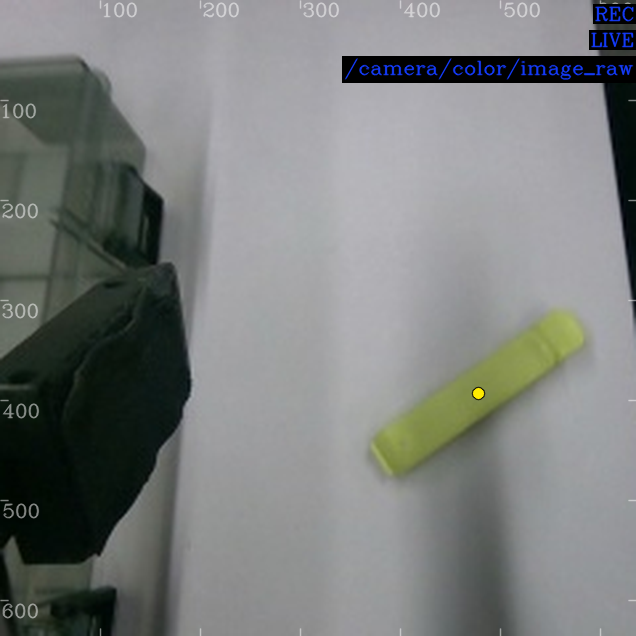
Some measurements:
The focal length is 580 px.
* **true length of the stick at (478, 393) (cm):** 7
